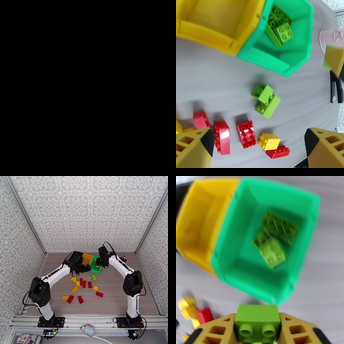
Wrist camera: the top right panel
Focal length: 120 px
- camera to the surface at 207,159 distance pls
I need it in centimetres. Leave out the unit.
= 7.3
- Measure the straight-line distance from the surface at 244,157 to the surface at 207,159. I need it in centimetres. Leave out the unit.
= 20.8
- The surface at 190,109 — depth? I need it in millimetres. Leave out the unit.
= 175
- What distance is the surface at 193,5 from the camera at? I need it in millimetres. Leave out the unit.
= 139
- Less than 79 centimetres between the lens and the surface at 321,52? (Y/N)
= Y
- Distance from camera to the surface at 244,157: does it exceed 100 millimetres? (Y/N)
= Y
